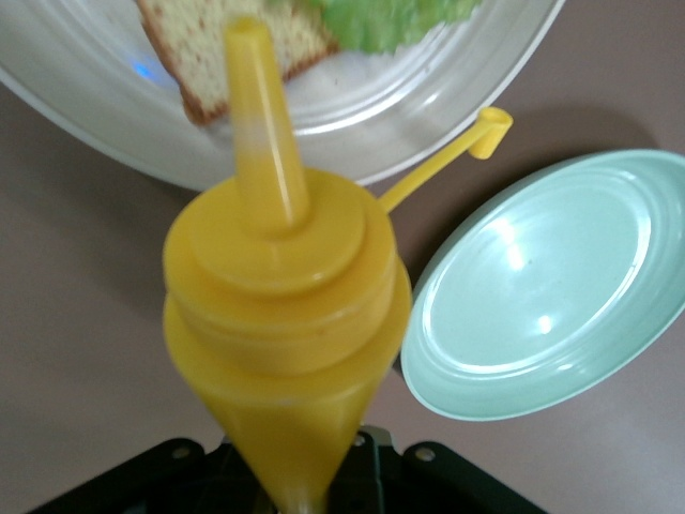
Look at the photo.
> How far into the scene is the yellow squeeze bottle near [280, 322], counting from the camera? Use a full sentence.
The distance between the lens and the yellow squeeze bottle near [280, 322] is 70 millimetres.
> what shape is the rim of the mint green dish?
The rim is round, looking like an oval from this angle.
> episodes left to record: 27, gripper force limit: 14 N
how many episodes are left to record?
27 episodes
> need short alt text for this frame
A yellow squeeze bottle close to the camera, with a plate of food and a pale green dish behind it.
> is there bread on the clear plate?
Yes, there is.
